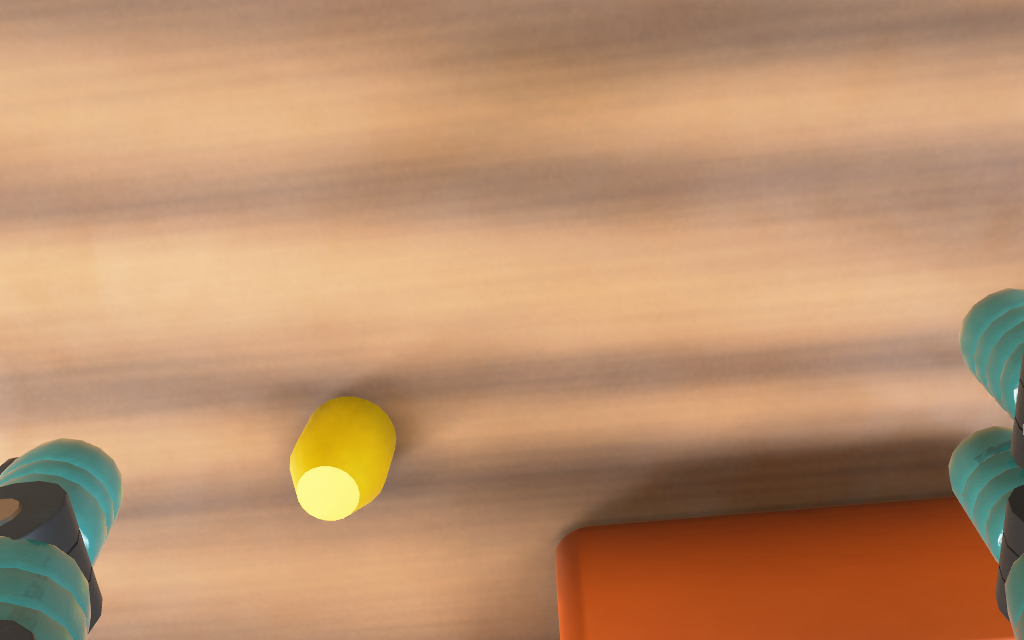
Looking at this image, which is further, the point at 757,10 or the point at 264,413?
the point at 264,413

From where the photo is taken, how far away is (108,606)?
25.1 cm

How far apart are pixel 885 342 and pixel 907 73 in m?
0.07

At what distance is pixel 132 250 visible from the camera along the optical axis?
0.21 metres

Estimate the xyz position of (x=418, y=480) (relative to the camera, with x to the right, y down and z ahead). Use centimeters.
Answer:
(-2.8, 4.7, 23.5)

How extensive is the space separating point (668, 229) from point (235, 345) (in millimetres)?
122

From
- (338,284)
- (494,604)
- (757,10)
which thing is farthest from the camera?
(494,604)

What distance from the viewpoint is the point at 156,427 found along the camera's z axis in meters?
0.23

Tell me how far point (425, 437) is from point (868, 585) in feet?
0.40

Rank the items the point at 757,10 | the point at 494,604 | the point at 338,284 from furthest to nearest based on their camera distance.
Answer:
the point at 494,604, the point at 338,284, the point at 757,10

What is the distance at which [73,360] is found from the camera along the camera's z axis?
22.3cm

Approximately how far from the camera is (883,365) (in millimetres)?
221

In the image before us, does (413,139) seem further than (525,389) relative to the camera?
No

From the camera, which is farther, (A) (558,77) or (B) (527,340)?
(B) (527,340)

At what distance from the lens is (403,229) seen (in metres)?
0.21

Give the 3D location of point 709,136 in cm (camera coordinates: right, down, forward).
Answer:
(5.0, -4.6, 20.0)

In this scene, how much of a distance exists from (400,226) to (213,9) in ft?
0.22

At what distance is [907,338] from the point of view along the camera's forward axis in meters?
0.22

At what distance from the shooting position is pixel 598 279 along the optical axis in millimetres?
213

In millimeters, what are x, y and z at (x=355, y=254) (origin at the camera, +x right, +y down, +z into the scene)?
(-42, -17, 212)

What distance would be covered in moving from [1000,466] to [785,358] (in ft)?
0.34

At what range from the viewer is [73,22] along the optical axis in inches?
7.57

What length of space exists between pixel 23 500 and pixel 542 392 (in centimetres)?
13.9
